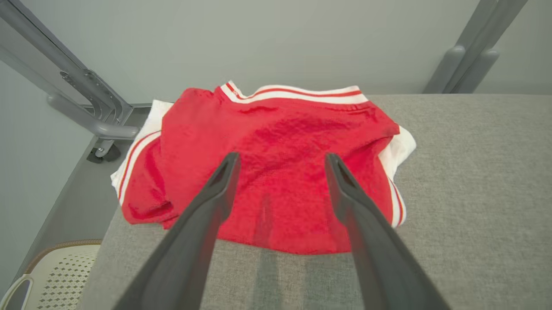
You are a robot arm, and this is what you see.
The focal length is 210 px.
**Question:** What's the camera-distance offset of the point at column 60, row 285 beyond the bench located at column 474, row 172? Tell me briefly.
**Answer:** Roughly 28 centimetres.

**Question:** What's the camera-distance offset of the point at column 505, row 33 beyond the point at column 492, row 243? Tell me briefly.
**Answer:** Roughly 25 centimetres.

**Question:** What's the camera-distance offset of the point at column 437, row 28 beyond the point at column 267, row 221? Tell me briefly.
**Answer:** Roughly 26 centimetres.

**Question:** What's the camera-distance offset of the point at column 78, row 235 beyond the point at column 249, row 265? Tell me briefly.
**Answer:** Roughly 39 centimetres.

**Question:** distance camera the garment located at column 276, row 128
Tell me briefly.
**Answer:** Roughly 16 centimetres from the viewpoint.

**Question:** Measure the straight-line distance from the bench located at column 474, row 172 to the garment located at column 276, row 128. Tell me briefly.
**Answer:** ~18 centimetres

